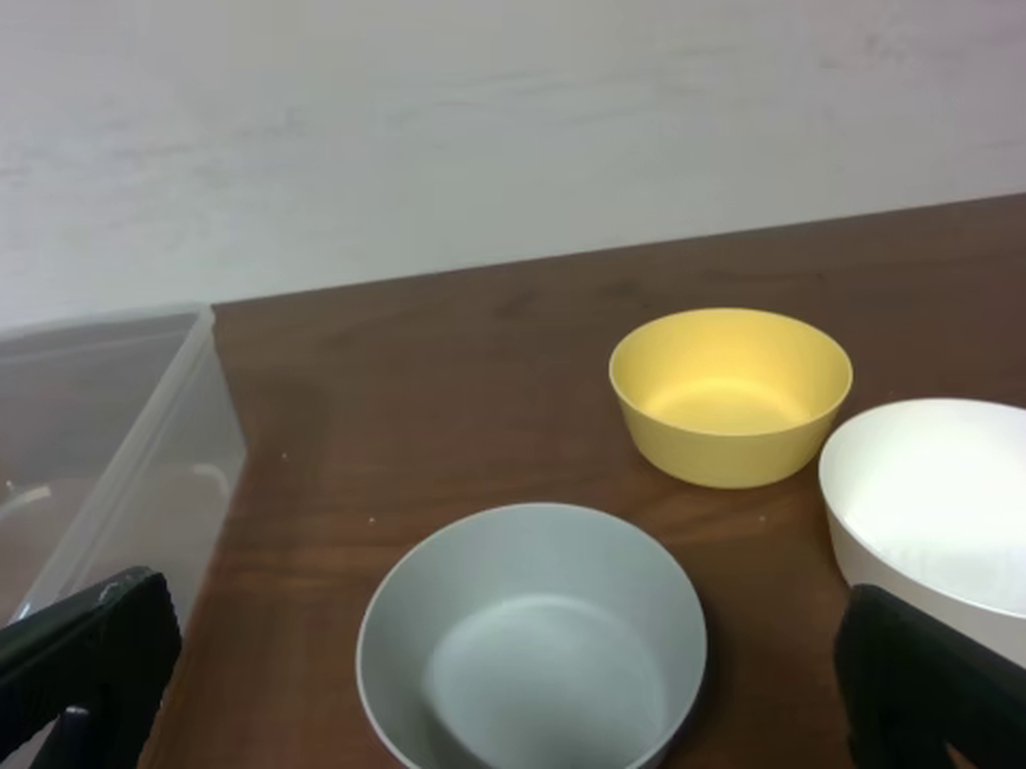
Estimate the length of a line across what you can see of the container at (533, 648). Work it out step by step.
True size ~ 12.0 cm
Edges: (360, 636), (704, 636)
Size in the image = 704 - 360 = 344 px
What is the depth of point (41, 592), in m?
0.212
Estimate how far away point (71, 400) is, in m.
0.390
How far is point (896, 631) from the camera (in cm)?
8.1
